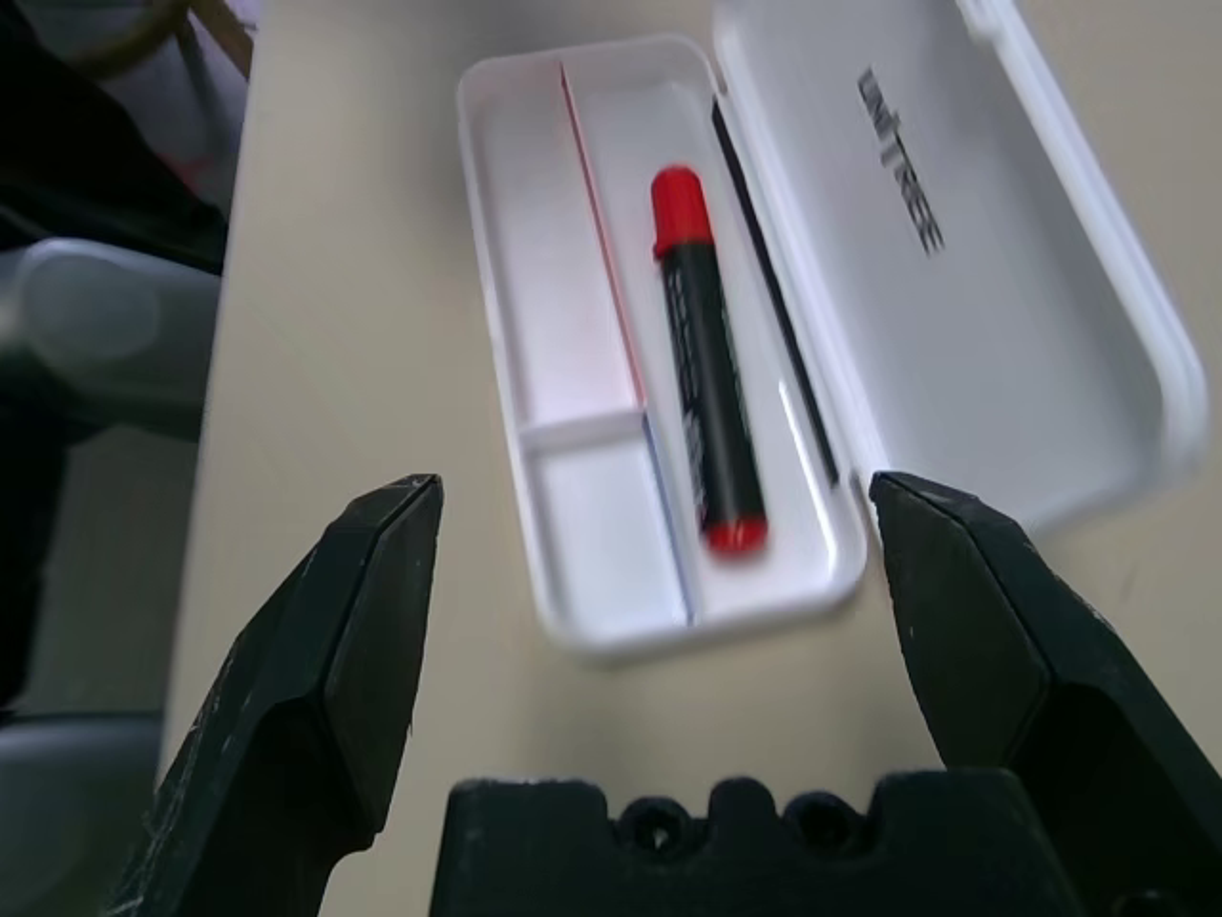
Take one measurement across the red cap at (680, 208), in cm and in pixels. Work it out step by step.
True span ≈ 1.5 cm
Edge pixels: (655, 214), (703, 203)
Apparent span = √((703 − 655)² + (214 − 203)²) = 49 px
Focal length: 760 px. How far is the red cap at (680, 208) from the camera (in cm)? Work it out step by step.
Distance = focal length × true span ÷ apparent span = 760 × 1.5 ÷ 49 = 23.3 cm
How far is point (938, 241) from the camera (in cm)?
17.0
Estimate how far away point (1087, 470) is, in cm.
13.3
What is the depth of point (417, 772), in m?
0.181
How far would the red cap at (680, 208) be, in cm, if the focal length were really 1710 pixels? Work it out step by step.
Distance = focal length × true span ÷ apparent span = 1710 × 1.5 ÷ 49 = 52.3 cm
